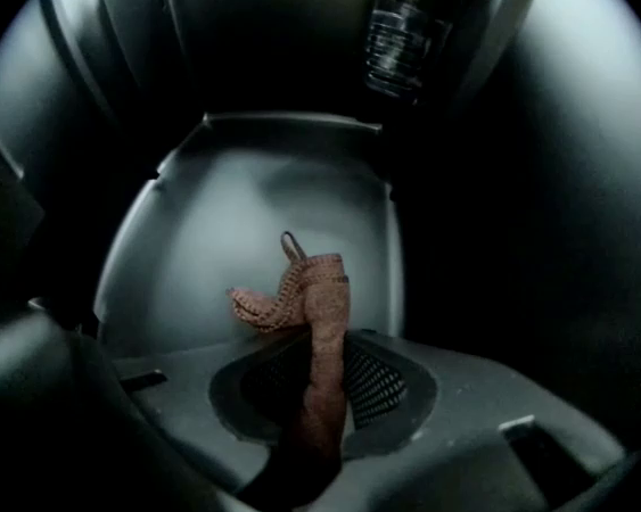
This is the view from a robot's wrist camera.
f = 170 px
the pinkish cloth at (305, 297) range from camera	4.2 inches.
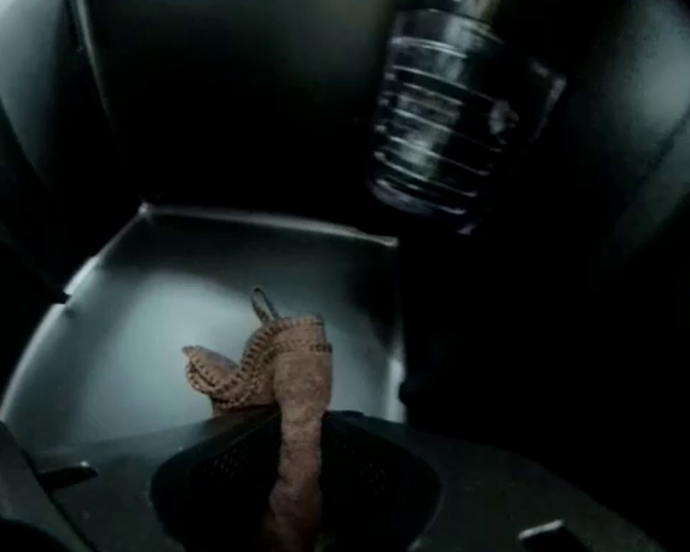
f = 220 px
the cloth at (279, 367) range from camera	3.6 inches.
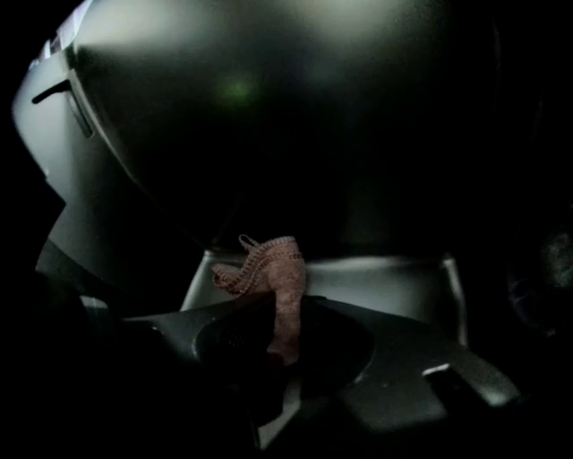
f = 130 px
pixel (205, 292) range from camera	5.7 inches.
